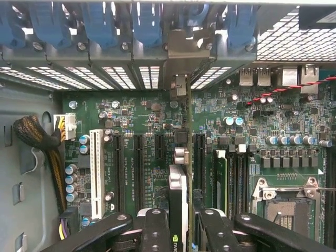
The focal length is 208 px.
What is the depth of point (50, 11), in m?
0.081
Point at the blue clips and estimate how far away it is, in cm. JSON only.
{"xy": [147, 25], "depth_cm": 8.7}
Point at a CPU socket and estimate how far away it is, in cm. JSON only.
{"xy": [286, 205], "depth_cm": 21.9}
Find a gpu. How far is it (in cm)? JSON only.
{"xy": [178, 191], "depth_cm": 13.0}
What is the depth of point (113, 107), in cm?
20.7
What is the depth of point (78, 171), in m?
0.207
